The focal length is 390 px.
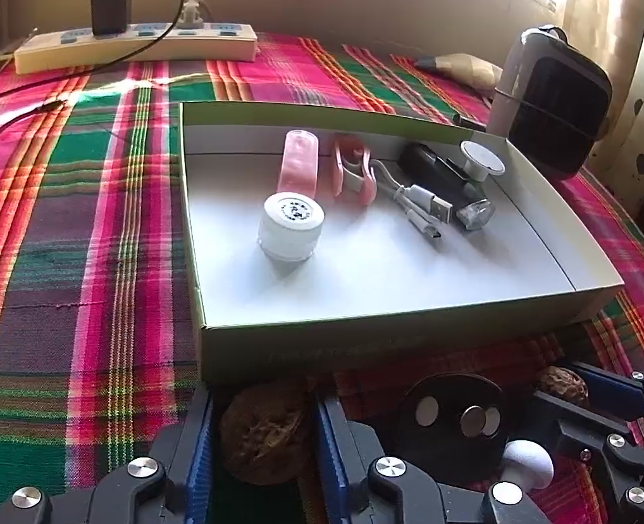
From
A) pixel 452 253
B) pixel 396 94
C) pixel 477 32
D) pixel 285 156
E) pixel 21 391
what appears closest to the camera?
pixel 21 391

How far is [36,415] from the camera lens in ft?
0.32

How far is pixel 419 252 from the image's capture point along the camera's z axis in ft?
0.66

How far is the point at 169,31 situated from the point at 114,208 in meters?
0.24

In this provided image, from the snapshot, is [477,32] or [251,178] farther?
[477,32]

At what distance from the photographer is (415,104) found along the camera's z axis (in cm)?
37.6

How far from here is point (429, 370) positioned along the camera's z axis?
15.2 centimetres

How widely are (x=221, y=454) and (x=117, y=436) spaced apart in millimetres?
34

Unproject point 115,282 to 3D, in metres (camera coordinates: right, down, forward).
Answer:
(-0.083, 0.008, 0.142)

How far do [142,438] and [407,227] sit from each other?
0.549ft

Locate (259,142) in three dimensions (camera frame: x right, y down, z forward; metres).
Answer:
(-0.035, -0.070, 0.219)

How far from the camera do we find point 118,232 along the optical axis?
6.43 inches

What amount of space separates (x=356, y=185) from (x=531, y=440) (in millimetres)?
154

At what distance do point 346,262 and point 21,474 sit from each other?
0.16 meters

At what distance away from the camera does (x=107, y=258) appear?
149 mm

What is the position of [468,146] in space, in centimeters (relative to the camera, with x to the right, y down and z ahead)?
(9.9, -7.7, 24.0)

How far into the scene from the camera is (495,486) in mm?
69

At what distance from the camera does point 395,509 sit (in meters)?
0.07

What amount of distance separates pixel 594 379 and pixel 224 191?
20.4 cm

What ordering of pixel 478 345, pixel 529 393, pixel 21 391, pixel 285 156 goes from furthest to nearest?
pixel 285 156, pixel 478 345, pixel 529 393, pixel 21 391

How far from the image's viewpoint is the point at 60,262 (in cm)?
14.2

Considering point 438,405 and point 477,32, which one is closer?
point 438,405

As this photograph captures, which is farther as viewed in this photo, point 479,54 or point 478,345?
point 479,54
